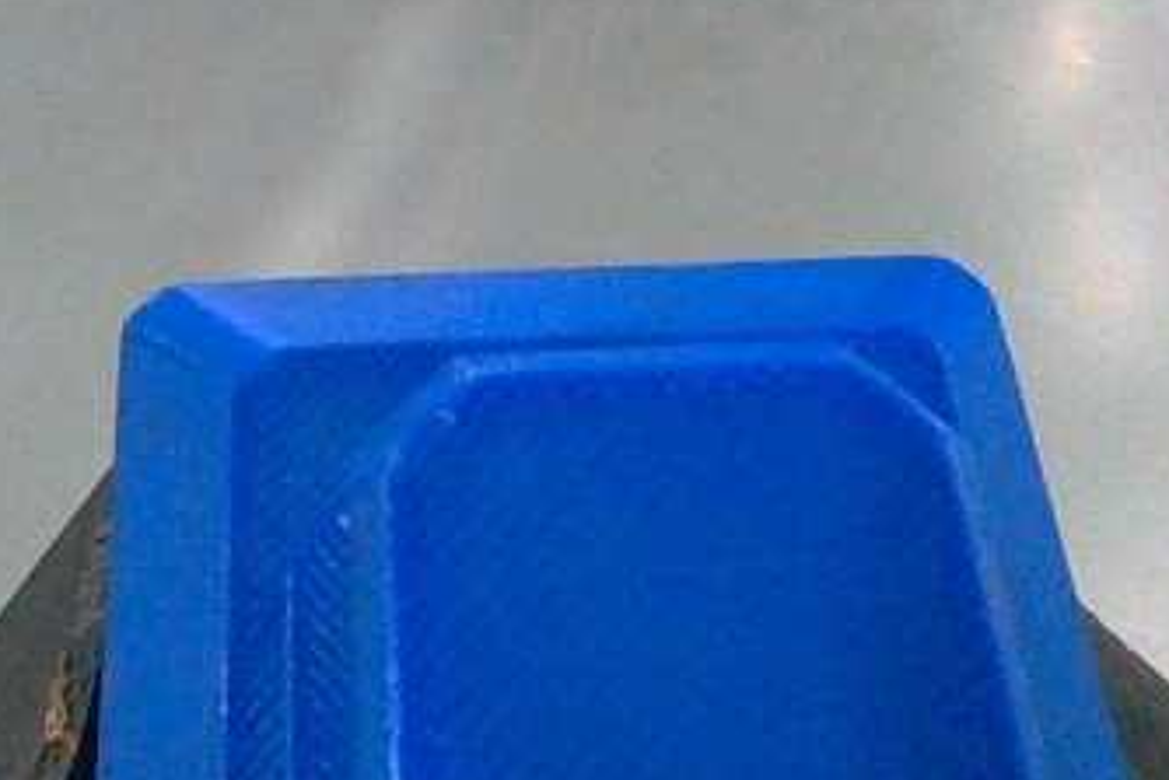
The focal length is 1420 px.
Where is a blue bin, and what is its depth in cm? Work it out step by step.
Pixel: (593, 627)
Opposite edges: (110, 622), (1083, 622)
Apparent span = 1083 − 110 = 973 px
Physical span ≈ 4.8 cm
Depth = focal length × physical span ÷ apparent span = 1420 × 4.8 ÷ 973 = 7.0 cm
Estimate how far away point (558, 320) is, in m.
0.071
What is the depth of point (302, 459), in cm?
6.7
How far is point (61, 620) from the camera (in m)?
0.072
